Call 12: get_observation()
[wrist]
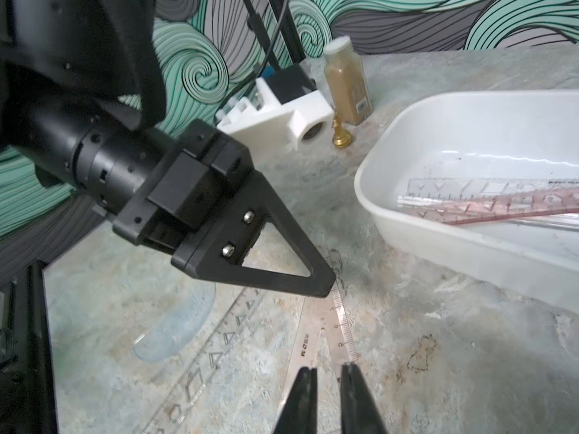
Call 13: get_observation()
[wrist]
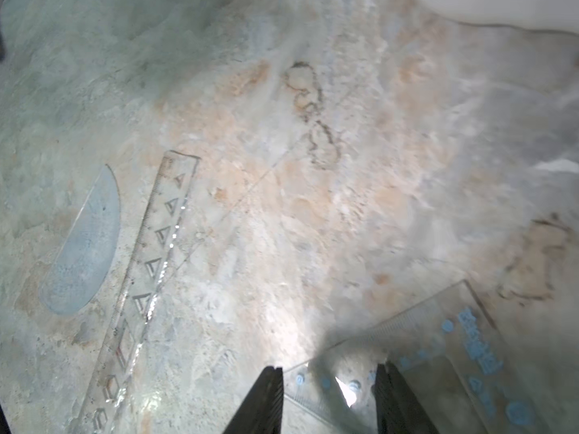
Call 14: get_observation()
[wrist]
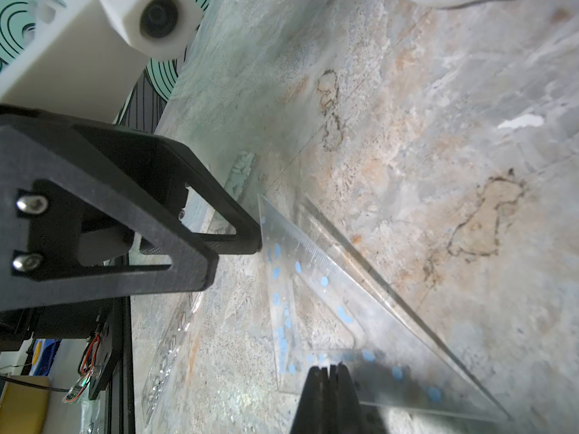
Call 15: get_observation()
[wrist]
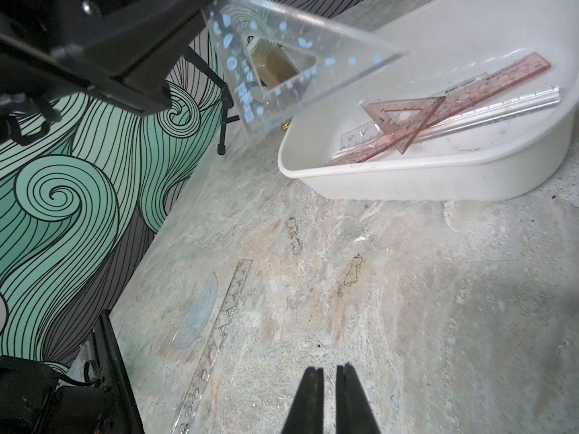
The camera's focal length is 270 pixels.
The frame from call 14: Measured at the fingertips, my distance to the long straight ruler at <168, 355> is 17cm.
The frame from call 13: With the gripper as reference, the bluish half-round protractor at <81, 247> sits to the left.
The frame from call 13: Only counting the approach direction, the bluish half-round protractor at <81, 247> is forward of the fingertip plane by 10cm.
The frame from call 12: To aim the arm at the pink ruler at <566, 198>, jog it 20cm right and 1cm up.
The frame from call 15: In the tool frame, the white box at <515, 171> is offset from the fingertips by 11cm right, 4cm up and 9cm forward.
